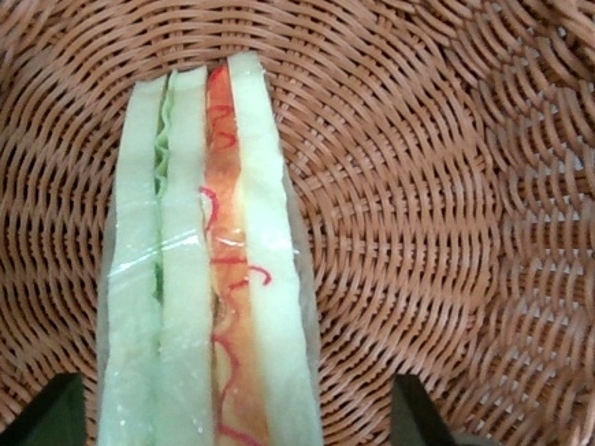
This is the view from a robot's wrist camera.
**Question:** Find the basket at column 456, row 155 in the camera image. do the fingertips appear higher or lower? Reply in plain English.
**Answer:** In the camera image, the fingertips appear lower than the basket at column 456, row 155.

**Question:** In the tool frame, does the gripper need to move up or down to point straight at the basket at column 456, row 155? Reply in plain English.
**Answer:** In the tool frame, the vertical direction toward the basket at column 456, row 155 is up.

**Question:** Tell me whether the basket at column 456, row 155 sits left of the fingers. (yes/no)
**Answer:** No

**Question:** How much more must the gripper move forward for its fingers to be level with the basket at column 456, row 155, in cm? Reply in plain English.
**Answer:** In the pointing direction, the distance still to close between the jaws and the basket at column 456, row 155 is 5.5cm.

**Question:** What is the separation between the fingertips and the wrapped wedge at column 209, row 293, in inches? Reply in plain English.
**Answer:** From the fingertips, the distance to the wrapped wedge at column 209, row 293 comes to 1.8in.

